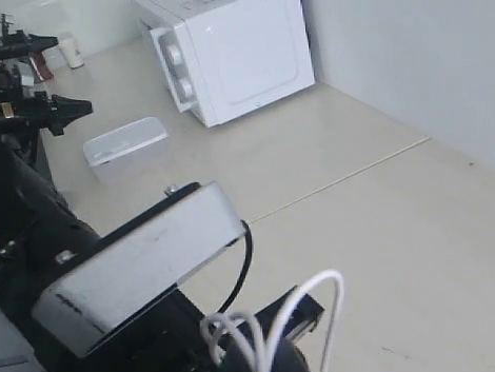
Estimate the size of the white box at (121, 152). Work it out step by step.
True size ≈ 18.1 cm
Edge pixels: (90, 166), (167, 133)
Size in pixels = √((167 − 90)² + (166 − 133)²) = 84 px
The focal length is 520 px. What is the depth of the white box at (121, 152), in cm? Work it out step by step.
Distance = focal length × true size ÷ size in pixels = 520 × 18.1 ÷ 84 = 112.0 cm
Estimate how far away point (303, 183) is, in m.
0.975
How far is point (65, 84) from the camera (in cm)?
176.8
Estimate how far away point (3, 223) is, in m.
0.265
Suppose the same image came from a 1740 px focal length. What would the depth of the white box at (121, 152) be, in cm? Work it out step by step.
Distance = focal length × true size ÷ size in pixels = 1740 × 18.1 ÷ 84 = 374.9 cm
